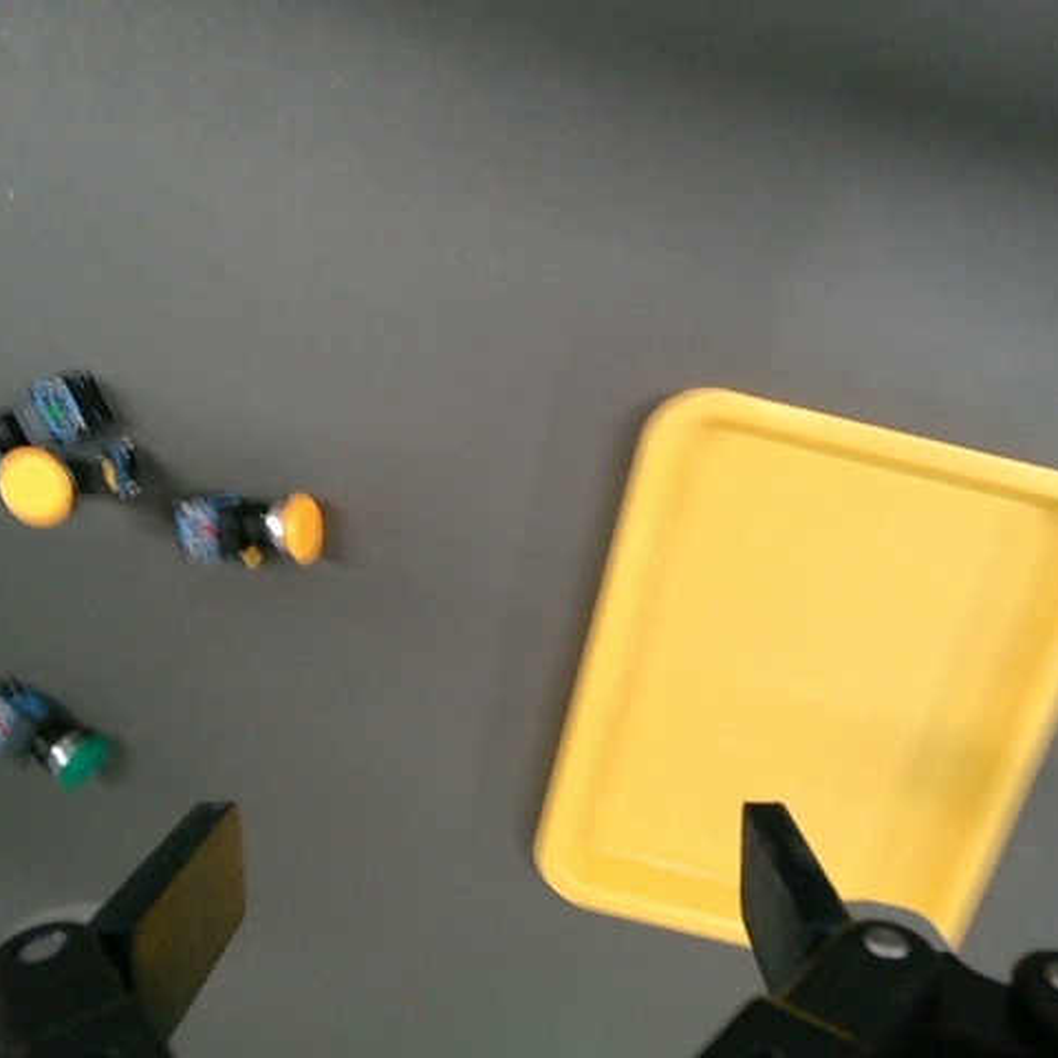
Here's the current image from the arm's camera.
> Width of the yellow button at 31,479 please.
4.3 cm
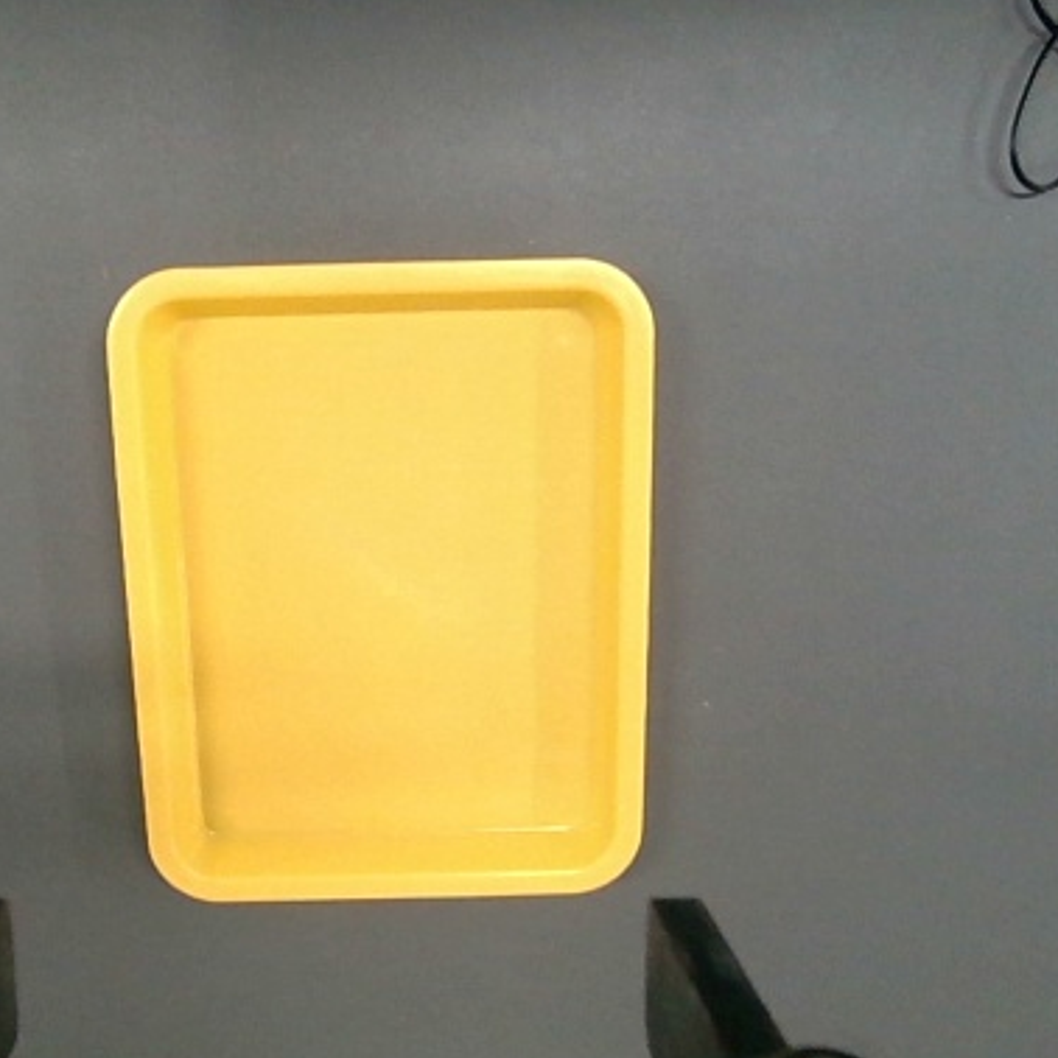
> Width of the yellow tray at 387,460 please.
26.6 cm
